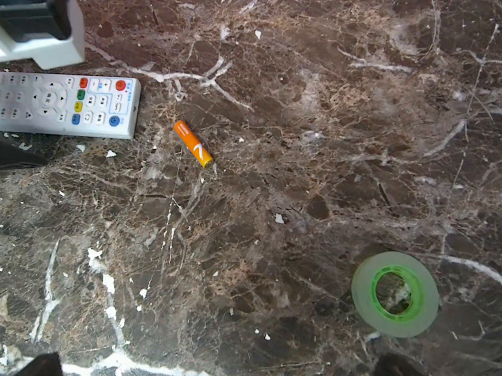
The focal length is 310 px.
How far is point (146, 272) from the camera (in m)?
0.239
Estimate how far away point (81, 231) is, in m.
0.253
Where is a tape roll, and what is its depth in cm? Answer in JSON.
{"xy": [429, 297], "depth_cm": 20.3}
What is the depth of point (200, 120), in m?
0.266
